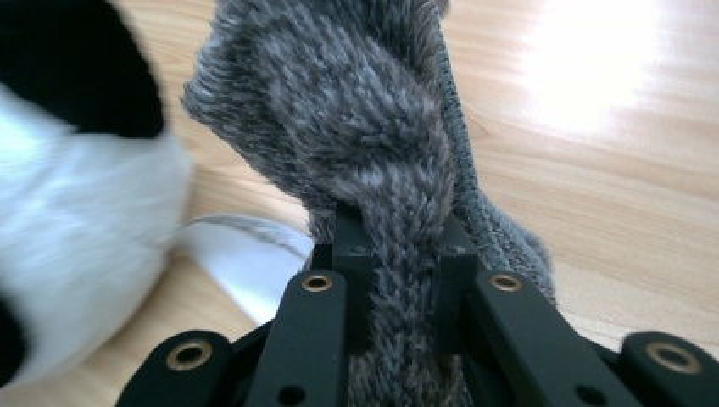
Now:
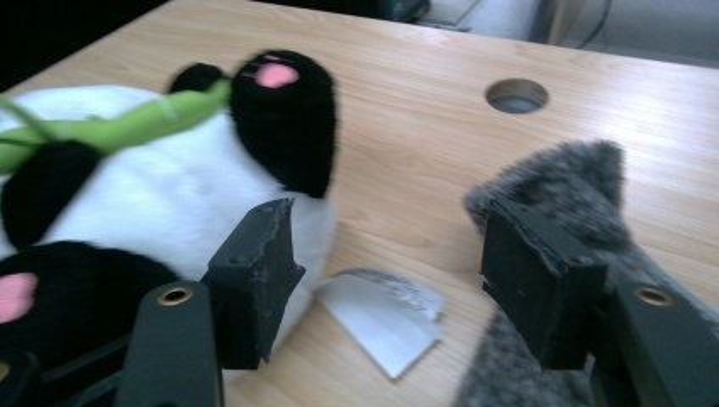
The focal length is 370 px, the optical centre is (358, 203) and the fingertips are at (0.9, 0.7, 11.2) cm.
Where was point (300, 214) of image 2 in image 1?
[111, 158]
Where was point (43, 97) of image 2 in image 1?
out of view
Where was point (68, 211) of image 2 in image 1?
out of view
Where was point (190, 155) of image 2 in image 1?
out of view
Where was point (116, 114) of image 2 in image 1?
out of view
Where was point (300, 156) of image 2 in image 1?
[82, 86]
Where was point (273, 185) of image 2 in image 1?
[59, 129]
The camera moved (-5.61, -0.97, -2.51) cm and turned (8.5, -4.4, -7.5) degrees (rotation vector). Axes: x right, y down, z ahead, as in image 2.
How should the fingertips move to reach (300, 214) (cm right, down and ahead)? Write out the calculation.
Match in image 1: (111, 158)
Lens distortion: small
With the camera's turn undone = (111, 158) rotated by (-8.5, 4.4, 7.5) degrees = (157, 186)
Parallax in x = 157 − 300 = -143 px
Pixels from centre = 157 − 358 = -201 px
Depth = (focal length × move right − pixels from centre × move ahead) / parallax = (370 × (-5.61) − (-201) × (-2.51)) / (-143) = (-2075.7 − 504.51) / (-143) = -2580.21 / (-143) = 18.0 cm
Right of the camera = (x − centre x) × depth / focal length = (300 − 358) × 18.0 / 370 = -2.8 cm
Down from the camera = (y − centre y) × depth / focal length = (214 − 203) × 18.0 / 370 = 0.5 cm
Offset = (right, down, depth) − fingertips = (-2.8, 0.5, 18.0) − (0.9, 0.7, 11.2) = (-3.7, -0.2, 6.8) cm
Between the fingers? no
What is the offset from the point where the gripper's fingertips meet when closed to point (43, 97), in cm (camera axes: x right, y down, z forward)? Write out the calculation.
Match in image 1: out of view, so can't triangulate
Depth ≈ 18.0 cm
Right of the camera ≈ -15.5 cm
Down from the camera ≈ -5.2 cm
Offset = (right, down, depth) − fingertips = (-15.5, -5.2, 18.0) − (0.9, 0.7, 11.2) = (-16.4, -5.9, 6.8) cm
Between the fingers? no
